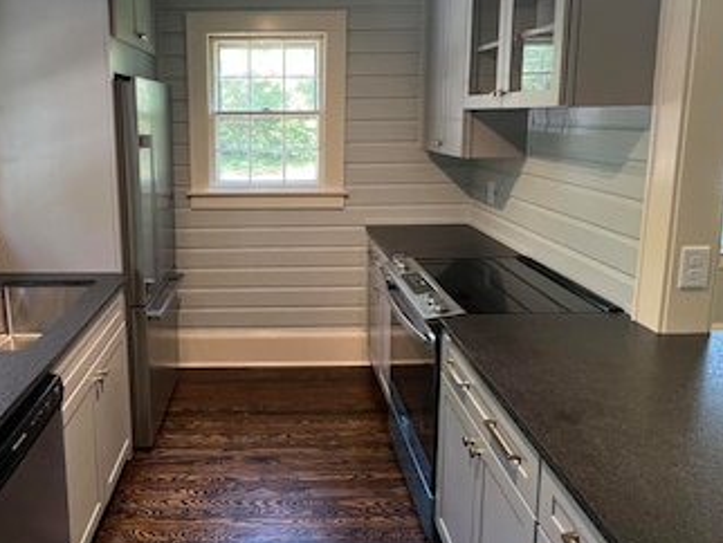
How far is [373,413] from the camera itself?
3363 millimetres

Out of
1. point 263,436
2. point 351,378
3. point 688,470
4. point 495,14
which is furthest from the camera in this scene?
point 351,378

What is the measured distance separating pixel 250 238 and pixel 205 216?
12.5 inches

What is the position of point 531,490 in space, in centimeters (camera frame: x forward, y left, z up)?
(146, -37, -49)

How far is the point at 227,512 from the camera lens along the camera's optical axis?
8.17ft

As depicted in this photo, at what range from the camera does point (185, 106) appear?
3404 millimetres

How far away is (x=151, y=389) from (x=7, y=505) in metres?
1.48

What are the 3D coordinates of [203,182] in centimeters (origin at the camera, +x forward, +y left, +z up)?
(354, 101, 57)

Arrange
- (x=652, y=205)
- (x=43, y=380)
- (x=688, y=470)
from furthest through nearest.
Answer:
(x=652, y=205)
(x=43, y=380)
(x=688, y=470)

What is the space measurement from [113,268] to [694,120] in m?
2.20

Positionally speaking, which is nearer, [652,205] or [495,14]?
[652,205]

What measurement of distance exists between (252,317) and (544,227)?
1.92m

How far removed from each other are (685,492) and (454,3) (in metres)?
2.43

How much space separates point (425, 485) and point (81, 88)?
82.8 inches

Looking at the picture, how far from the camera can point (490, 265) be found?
286 centimetres

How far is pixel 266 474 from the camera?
2754 mm

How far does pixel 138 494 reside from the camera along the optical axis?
2.54m

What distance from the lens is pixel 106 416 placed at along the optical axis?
2.27 meters

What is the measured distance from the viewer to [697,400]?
1.59m

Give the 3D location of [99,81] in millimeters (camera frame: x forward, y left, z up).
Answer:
(2255, 1103, 796)

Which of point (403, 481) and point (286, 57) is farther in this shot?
point (286, 57)

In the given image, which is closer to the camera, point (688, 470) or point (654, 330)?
point (688, 470)

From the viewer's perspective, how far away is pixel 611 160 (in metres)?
2.21
